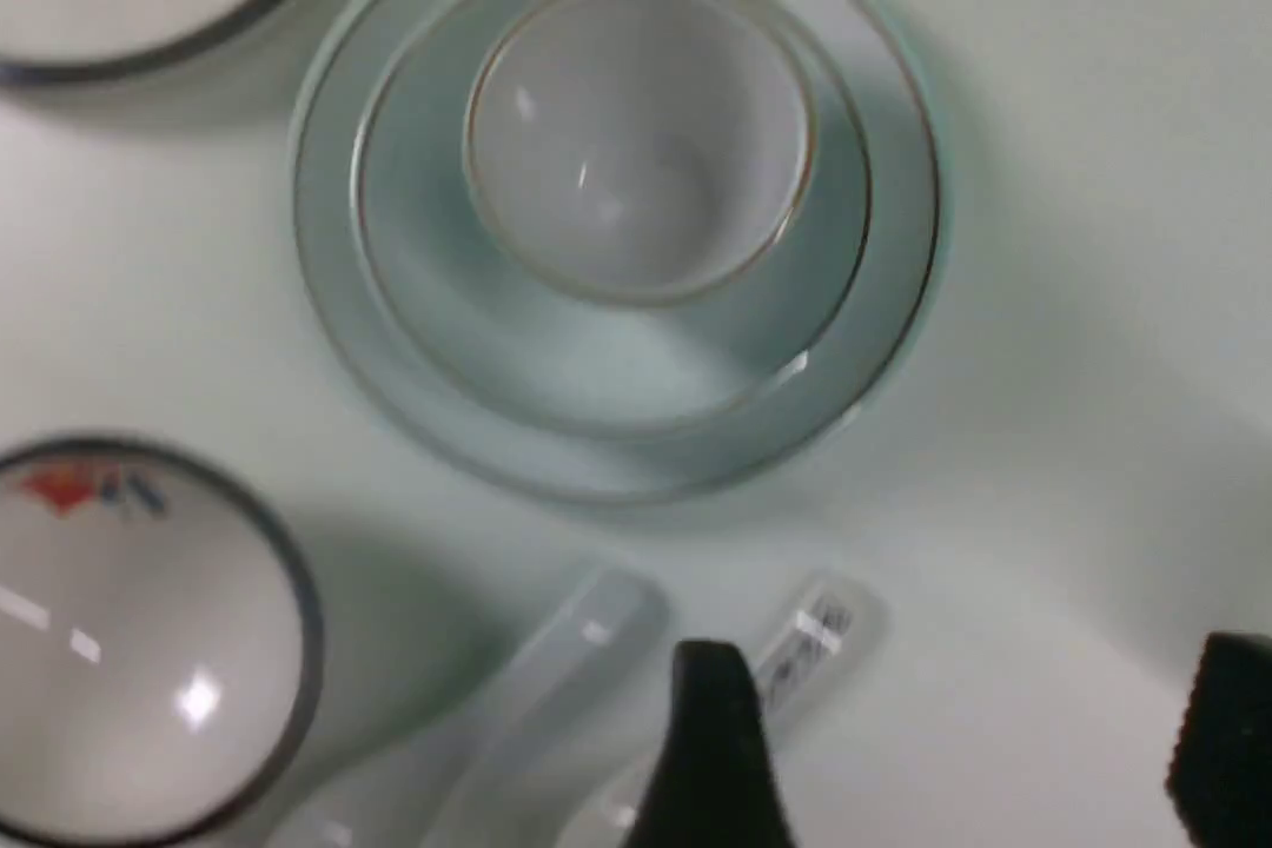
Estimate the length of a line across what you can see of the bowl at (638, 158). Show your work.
Actual span ≈ 9.8 cm
Edges: (464, 153), (812, 153)
Span in the image = 812 - 464 = 348 px
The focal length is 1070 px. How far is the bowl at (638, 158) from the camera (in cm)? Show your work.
Depth = focal length * actual span / span in the image = 1070 * 9.8 / 348 = 30.1 cm
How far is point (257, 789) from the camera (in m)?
0.263
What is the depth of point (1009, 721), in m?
0.311
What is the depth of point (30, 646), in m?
0.290
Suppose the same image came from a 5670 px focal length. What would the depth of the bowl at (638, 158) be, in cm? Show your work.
Depth = focal length * actual span / span in the image = 5670 * 9.8 / 348 = 159.7 cm
